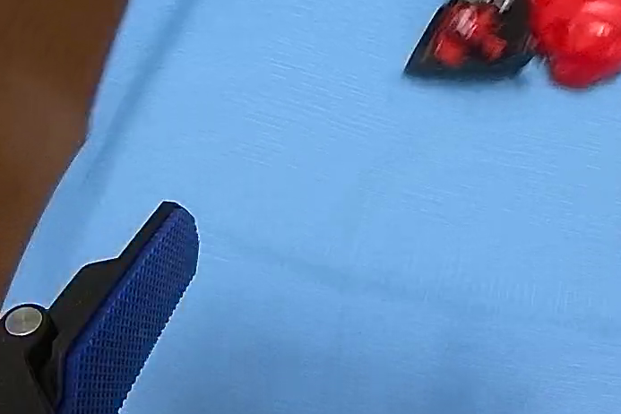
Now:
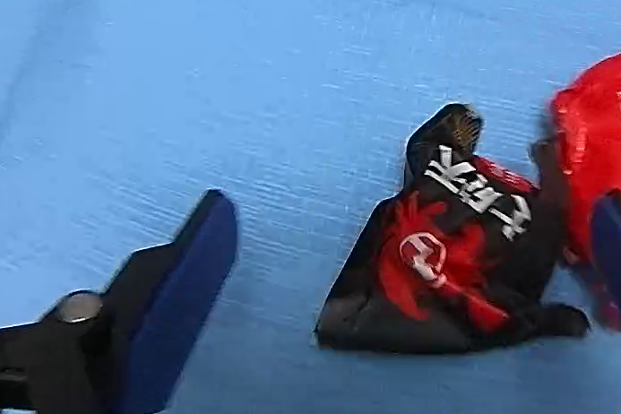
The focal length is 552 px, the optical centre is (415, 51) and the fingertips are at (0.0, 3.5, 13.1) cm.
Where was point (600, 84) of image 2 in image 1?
out of view
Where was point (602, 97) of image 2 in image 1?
out of view
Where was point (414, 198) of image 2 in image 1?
[456, 3]
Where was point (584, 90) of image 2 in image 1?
out of view
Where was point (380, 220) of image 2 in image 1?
[440, 15]
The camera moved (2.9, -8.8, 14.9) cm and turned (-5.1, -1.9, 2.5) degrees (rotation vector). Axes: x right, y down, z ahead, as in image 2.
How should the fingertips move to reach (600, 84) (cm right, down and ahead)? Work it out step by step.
Same point in image 1: out of view, so can't triangulate
Depth ≈ 14.2 cm
Right of the camera ≈ 5.0 cm
Down from the camera ≈ 0.9 cm
From the fingertips = (right, down, depth) - fingertips = (5.0, 0.9, 14.2) - (0.0, 3.5, 13.1) = (5.0, -2.6, 1.1) cm
Between the fingers? no
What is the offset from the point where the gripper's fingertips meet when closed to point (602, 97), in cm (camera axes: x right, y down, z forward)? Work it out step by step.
Same point in image 1: out of view, so can't triangulate
Depth ≈ 14.0 cm
Right of the camera ≈ 5.0 cm
Down from the camera ≈ 1.2 cm
From the fingertips = (right, down, depth) - fingertips = (5.0, 1.2, 14.0) - (0.0, 3.5, 13.1) = (5.0, -2.3, 0.9) cm
Between the fingers? no
